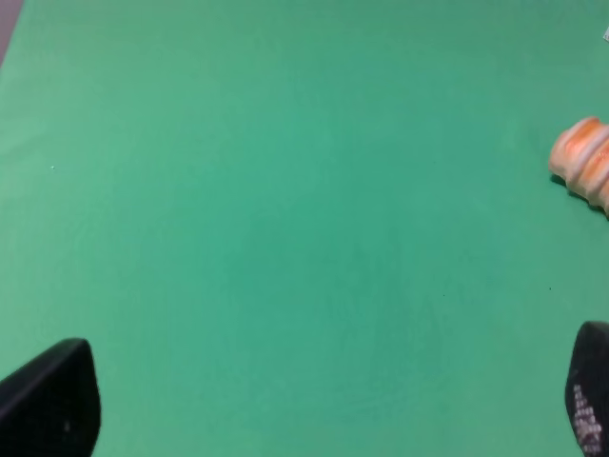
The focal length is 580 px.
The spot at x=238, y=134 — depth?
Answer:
~45.2 centimetres
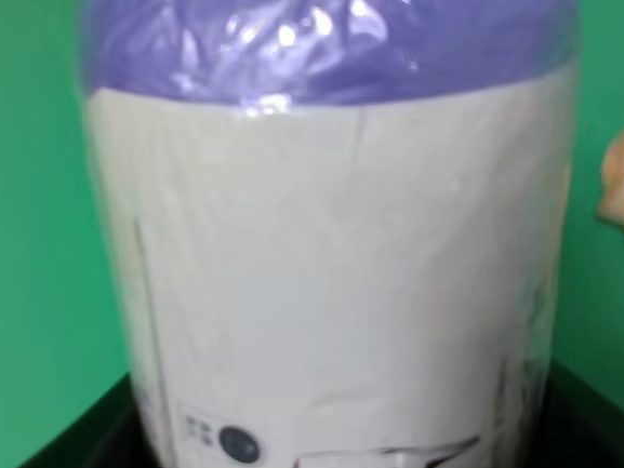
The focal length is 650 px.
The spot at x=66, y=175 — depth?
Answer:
~26.1 centimetres
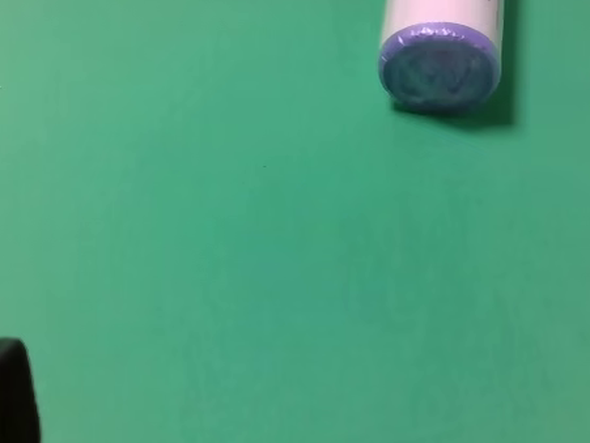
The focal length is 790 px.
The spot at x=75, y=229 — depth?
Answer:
~39.8 centimetres
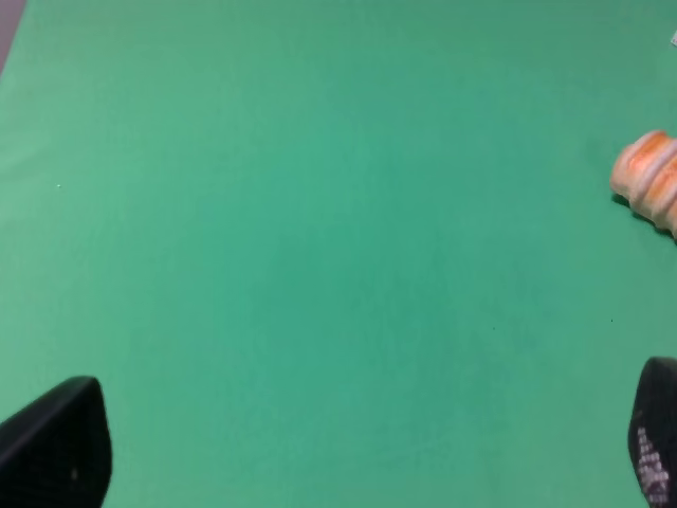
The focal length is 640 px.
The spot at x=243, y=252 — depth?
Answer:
~40.7 centimetres
